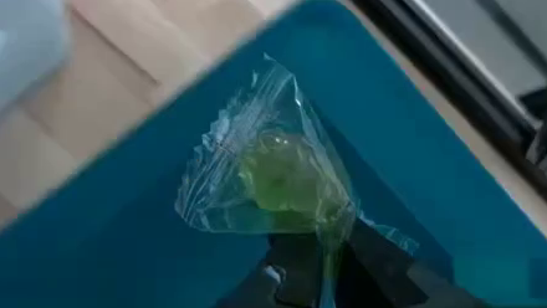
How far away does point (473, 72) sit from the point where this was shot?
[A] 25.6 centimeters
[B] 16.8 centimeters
[A] 25.6 centimeters
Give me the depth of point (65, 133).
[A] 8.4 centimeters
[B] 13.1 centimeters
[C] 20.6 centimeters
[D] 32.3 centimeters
[C] 20.6 centimeters
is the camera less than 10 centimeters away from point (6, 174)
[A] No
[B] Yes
[A] No
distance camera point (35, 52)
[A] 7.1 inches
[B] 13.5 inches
[A] 7.1 inches
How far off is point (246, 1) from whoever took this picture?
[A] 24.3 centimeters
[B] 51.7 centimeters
[A] 24.3 centimeters
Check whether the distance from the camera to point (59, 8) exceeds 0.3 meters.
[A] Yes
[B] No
[B] No
